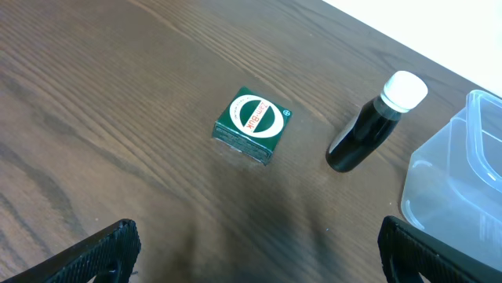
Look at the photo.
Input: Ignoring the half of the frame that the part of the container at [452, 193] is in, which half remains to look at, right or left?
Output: left
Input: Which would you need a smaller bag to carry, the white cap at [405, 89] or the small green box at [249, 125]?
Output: the white cap
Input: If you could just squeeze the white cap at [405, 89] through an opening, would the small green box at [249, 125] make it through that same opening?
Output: no
